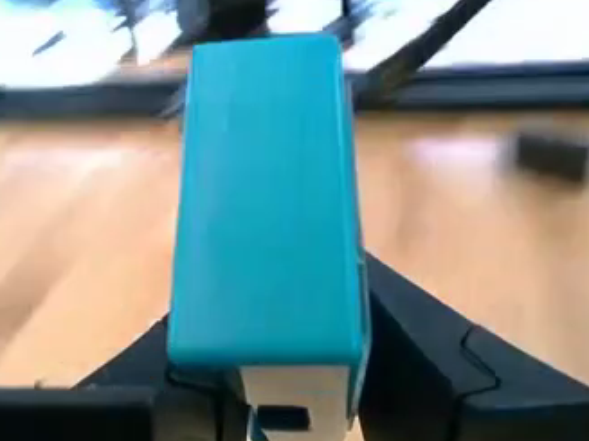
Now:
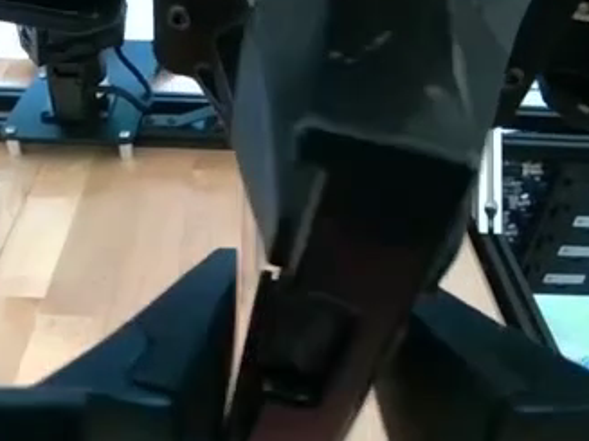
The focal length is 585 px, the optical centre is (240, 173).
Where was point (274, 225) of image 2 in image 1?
on the gripper
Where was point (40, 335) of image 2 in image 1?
hidden
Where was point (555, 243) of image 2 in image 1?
out of view
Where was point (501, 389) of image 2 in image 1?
on the gripper
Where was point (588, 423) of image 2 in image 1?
on the gripper
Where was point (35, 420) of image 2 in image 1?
on the gripper
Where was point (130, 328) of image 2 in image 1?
on the gripper
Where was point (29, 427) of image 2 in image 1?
on the gripper
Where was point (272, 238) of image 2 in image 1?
on the gripper
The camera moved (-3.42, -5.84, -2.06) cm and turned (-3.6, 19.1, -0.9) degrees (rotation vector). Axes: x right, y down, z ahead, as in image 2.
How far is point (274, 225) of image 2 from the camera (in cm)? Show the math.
Match in image 1: it moves with the camera, so can't triangulate
Depth ~ 6.2 cm
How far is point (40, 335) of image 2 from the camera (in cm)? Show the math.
Match in image 1: hidden, so can't triangulate
Depth ~ 39.3 cm
